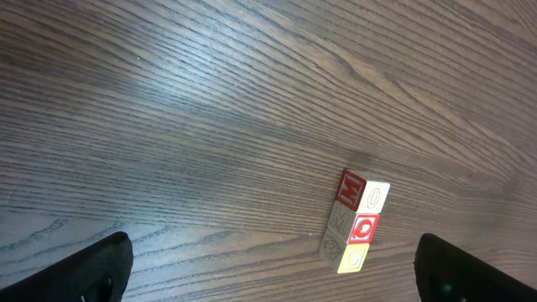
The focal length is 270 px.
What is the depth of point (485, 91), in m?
0.32
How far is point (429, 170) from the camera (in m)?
0.32
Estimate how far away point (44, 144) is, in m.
0.15
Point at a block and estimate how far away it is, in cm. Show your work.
Pixel: (362, 189)
Endpoints: (339, 185), (385, 200)
Size in pixels = sqrt((385 - 339)^2 + (200 - 185)^2) = 48 px
Real size: about 4.2 cm
Distance from the camera = focal length * real size / size in pixels = 270 * 4.2 / 48 = 23.6 cm
